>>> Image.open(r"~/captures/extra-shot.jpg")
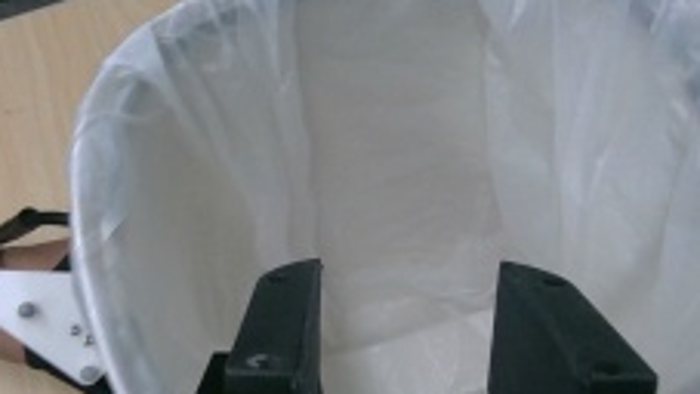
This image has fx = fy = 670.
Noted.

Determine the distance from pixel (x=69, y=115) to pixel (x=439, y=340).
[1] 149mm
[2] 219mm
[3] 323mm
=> 3
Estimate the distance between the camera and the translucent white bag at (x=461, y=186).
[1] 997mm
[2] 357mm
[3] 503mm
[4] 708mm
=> 2
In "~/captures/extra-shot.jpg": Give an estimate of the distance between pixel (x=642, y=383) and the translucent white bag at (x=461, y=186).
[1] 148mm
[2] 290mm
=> 2
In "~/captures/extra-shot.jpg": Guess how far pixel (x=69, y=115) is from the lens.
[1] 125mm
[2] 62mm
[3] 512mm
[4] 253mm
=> 3
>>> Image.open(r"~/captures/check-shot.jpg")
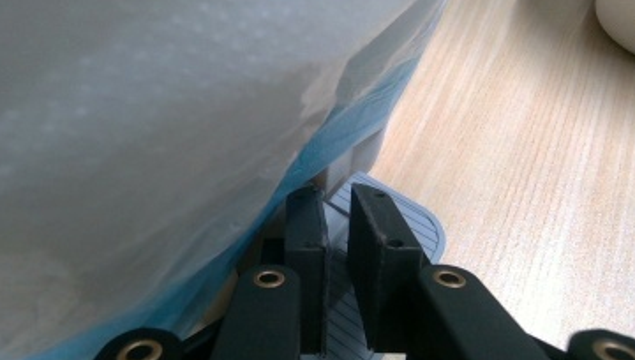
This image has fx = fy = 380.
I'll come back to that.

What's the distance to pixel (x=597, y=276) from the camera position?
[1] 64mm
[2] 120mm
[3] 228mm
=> 2
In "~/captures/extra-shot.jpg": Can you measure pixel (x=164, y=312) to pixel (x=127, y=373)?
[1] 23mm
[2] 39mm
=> 2
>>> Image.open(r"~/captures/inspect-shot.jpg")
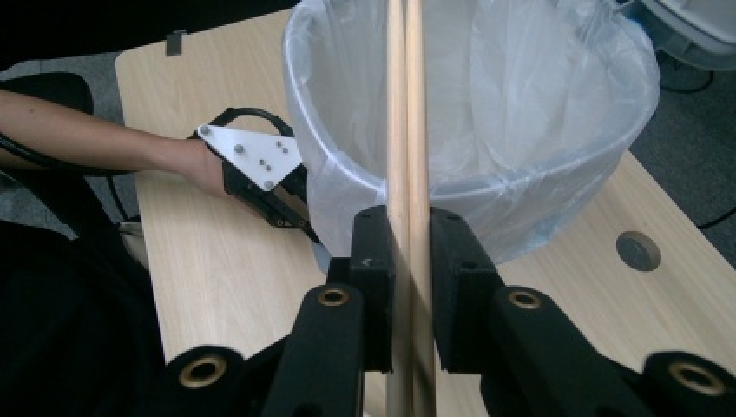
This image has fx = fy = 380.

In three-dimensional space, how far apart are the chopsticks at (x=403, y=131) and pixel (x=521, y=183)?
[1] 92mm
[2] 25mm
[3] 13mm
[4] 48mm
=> 1
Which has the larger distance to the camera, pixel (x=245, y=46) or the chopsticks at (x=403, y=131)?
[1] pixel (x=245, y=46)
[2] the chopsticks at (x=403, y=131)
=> 1
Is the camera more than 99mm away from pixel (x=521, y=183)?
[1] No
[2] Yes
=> 2
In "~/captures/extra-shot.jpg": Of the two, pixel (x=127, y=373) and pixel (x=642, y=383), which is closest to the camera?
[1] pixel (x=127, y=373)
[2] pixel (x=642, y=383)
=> 2
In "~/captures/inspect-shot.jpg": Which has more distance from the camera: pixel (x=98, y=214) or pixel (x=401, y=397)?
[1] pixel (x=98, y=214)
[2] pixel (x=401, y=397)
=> 1
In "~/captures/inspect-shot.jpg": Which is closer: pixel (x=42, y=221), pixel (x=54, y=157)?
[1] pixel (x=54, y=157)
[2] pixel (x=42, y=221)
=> 1
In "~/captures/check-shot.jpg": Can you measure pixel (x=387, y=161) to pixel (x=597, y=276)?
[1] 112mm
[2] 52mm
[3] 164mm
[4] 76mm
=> 4
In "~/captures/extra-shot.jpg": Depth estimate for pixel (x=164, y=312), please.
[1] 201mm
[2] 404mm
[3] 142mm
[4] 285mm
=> 1
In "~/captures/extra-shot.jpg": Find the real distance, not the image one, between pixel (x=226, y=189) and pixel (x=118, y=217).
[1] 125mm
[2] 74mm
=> 2
